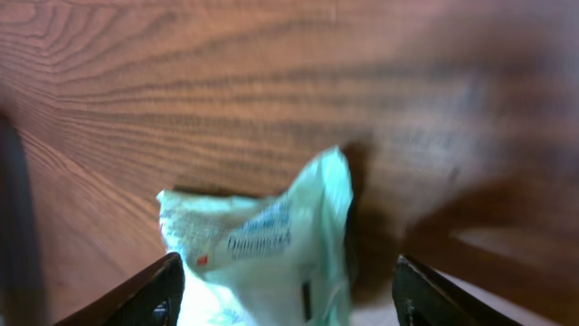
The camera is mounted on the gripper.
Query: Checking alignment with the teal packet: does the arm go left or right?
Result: Should be left.
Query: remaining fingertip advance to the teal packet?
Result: Approx. 1.6 cm.
